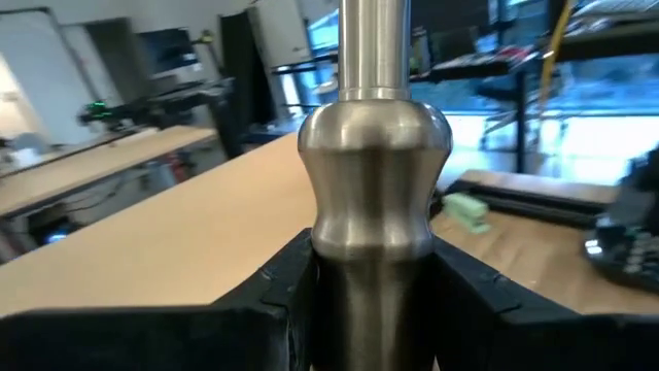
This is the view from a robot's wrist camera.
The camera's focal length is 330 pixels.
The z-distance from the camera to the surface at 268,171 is 103.2 cm.
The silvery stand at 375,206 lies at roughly 7.9 cm from the camera.
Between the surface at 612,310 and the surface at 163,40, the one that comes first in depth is the surface at 612,310.
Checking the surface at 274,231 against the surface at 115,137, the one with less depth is the surface at 274,231.
